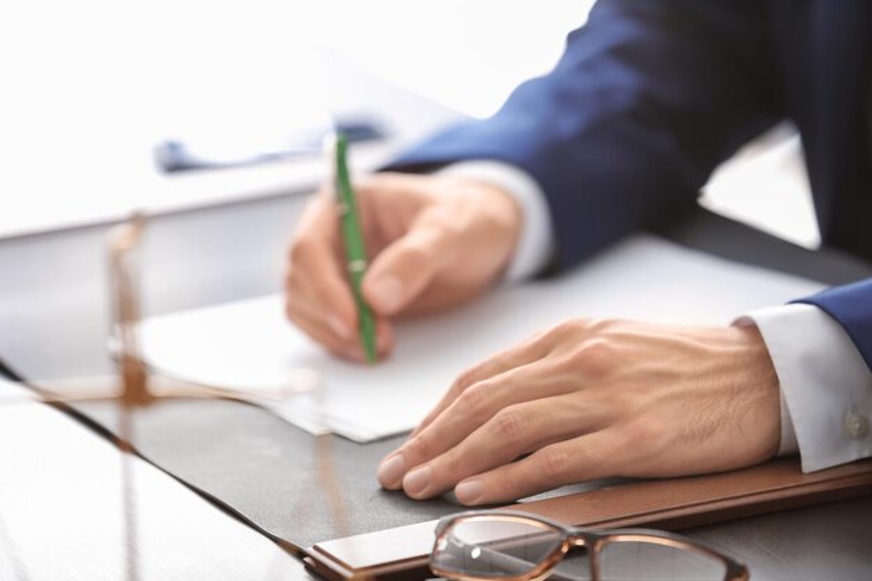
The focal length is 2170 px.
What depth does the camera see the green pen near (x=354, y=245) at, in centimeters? 94.8
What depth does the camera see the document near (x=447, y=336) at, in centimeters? 92.8
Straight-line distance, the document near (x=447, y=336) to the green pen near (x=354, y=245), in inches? 2.4
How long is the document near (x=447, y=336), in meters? 0.288
